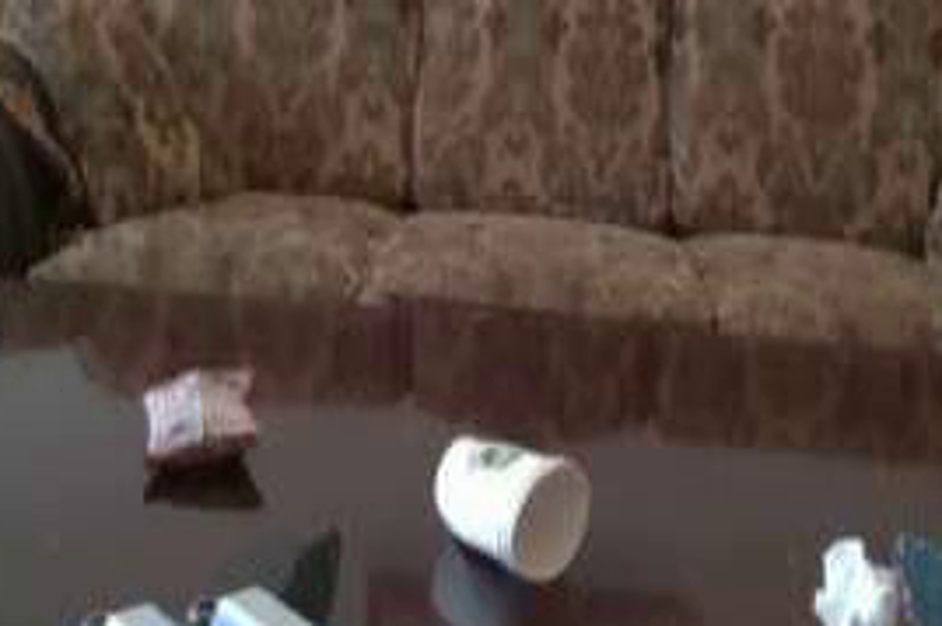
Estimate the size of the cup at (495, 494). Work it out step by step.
Physical span ≈ 11.8 cm
Opposite edges: (439, 466), (583, 538)
Apparent span = √((583 - 439)² + (538 - 466)²) = 161 px
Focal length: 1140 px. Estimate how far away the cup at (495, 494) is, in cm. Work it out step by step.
Depth = focal length × physical span / apparent span = 1140 × 11.8 / 161 = 83.6 cm
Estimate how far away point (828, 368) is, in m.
1.365
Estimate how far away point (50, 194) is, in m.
1.901
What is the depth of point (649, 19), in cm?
241.9
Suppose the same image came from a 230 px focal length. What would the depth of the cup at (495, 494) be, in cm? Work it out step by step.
Depth = focal length × physical span / apparent span = 230 × 11.8 / 161 = 16.9 cm
